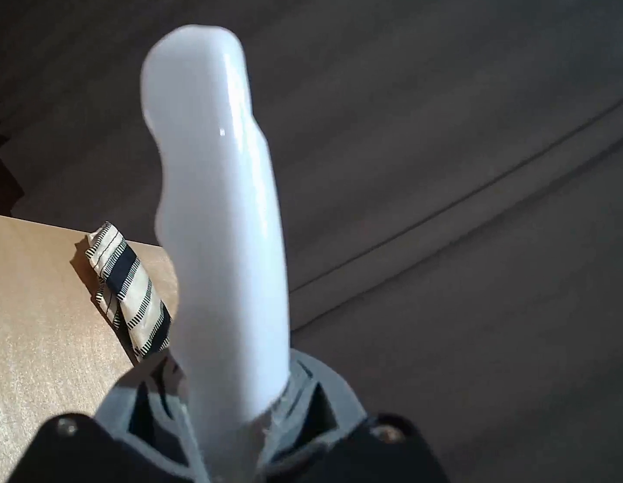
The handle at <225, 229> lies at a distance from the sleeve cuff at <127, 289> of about 222 mm.
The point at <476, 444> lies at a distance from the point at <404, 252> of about 469 mm.
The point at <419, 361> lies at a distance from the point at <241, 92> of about 1011 mm.
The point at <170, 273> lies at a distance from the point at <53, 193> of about 1052 mm.
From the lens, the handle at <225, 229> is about 85 mm away.
